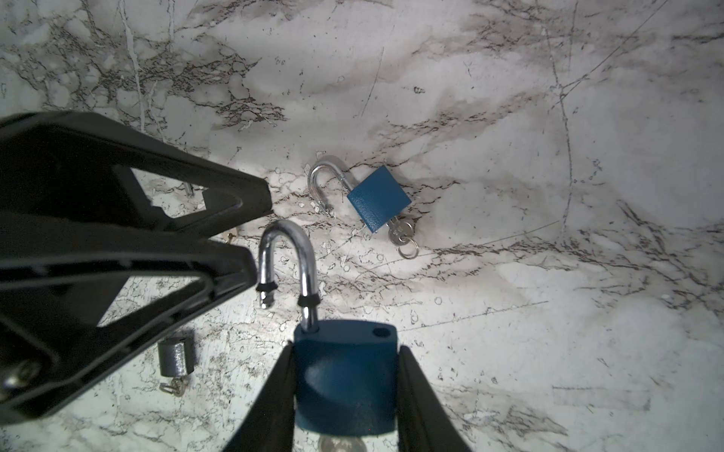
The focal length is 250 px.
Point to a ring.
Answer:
(408, 249)

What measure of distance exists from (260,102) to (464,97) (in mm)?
170

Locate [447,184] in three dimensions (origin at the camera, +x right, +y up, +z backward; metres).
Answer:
(0.074, 0.023, -0.194)

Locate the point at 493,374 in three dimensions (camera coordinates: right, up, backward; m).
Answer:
(0.105, -0.109, -0.186)

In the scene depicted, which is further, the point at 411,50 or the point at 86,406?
the point at 86,406

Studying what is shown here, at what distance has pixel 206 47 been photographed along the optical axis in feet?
0.77

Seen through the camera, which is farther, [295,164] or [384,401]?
[295,164]

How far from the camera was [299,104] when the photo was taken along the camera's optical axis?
0.712 feet

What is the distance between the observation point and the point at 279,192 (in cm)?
21.9

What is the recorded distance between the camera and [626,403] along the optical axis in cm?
17.1

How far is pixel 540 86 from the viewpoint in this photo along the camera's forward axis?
0.18 metres

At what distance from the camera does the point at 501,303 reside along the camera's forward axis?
0.610ft

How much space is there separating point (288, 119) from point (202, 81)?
0.09m

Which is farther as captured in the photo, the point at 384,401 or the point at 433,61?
the point at 433,61

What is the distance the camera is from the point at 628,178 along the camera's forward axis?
0.17 metres

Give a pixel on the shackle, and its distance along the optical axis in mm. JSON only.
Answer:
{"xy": [306, 254], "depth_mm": 89}

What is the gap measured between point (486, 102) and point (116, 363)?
24.3 centimetres

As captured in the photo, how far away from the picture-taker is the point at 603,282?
6.87 inches

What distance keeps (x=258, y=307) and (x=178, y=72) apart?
0.22 meters
